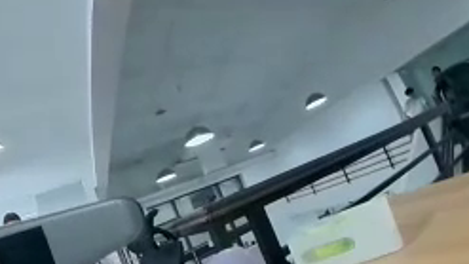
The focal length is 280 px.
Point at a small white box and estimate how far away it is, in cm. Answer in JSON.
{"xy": [338, 236], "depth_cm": 60.1}
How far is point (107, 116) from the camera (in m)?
2.507
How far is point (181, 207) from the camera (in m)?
6.740
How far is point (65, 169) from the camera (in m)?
4.767
